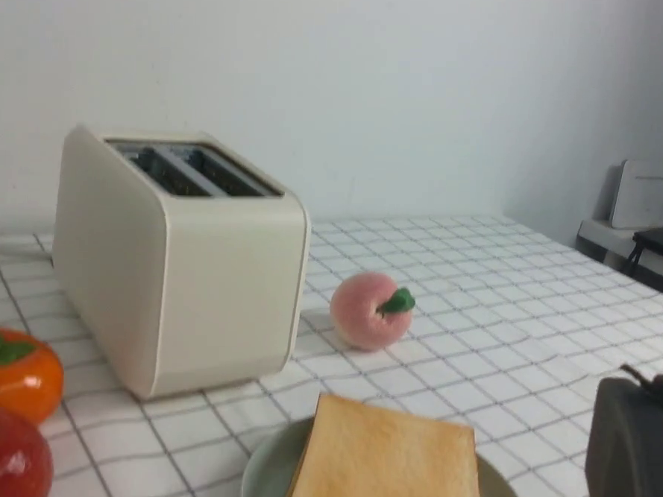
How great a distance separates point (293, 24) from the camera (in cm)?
81.8

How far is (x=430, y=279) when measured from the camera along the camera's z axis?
0.845 metres

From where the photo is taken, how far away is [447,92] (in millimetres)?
994

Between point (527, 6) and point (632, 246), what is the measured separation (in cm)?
53.1

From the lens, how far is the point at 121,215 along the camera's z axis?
1.582 feet

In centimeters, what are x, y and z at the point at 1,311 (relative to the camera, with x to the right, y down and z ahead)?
(-27.6, 5.3, 58.9)

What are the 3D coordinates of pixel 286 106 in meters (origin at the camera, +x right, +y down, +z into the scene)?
(-0.057, -0.181, 0.861)

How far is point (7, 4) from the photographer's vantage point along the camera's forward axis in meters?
0.662

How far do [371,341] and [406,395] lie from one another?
2.43 inches

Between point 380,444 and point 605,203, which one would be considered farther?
point 605,203

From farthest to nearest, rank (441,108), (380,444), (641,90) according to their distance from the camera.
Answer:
(641,90)
(441,108)
(380,444)

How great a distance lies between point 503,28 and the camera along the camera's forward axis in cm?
99.8

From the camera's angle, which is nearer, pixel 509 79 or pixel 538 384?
pixel 538 384

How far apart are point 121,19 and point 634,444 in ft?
2.385

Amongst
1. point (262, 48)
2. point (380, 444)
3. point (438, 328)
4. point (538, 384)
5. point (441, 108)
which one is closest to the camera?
point (380, 444)

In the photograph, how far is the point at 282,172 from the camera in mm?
903

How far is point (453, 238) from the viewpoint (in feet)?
3.342

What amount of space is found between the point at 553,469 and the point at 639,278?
0.878 m

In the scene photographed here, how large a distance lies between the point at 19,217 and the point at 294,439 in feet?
1.468

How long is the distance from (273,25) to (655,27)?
2.510ft

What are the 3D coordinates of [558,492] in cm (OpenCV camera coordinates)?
(17.0, 18.3, 49.6)

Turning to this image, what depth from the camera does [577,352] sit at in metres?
0.727

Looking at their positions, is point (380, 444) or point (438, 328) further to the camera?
point (438, 328)
